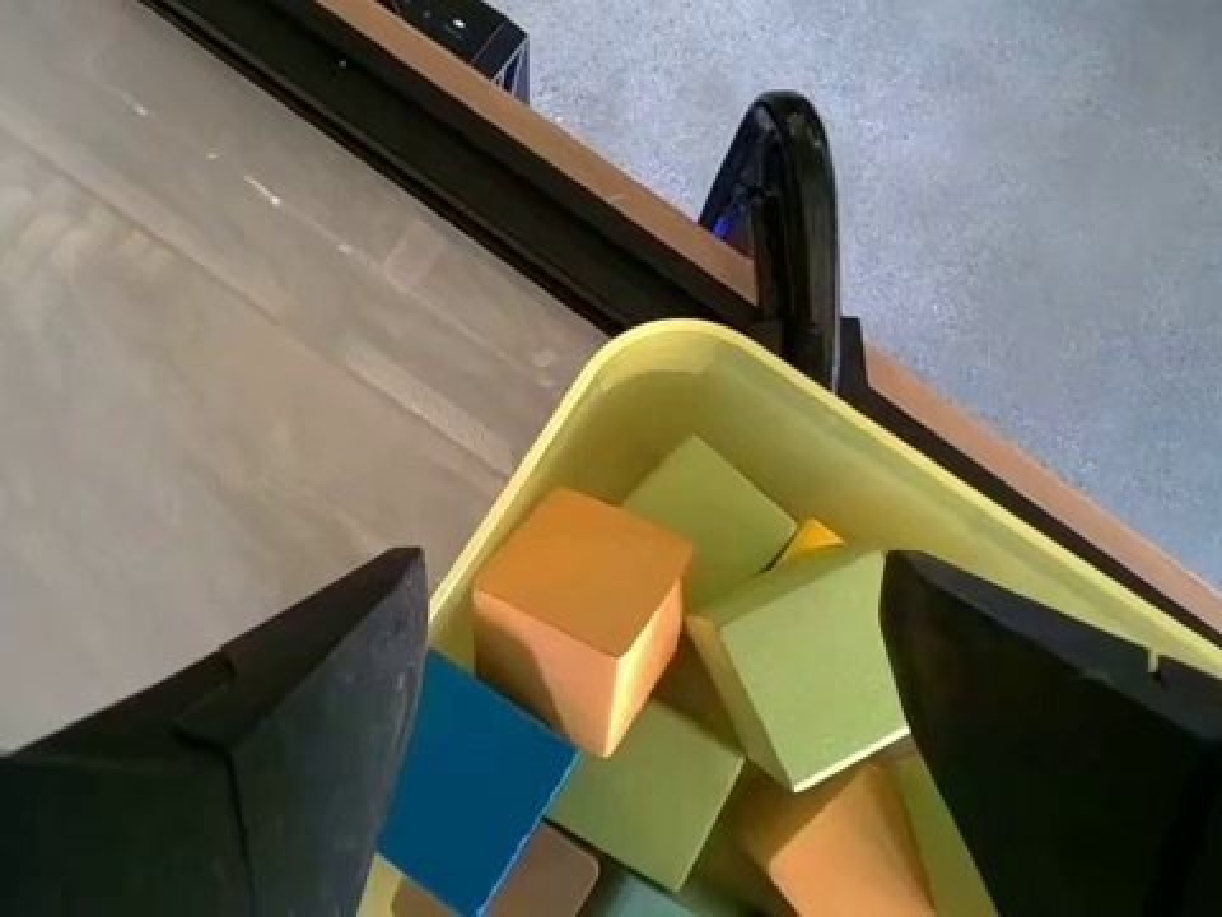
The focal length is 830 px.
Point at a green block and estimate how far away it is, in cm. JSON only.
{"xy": [640, 801], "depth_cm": 15.2}
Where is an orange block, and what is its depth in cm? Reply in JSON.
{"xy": [579, 584], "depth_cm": 13.8}
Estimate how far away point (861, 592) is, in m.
0.132
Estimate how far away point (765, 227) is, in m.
0.181
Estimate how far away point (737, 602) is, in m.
0.141
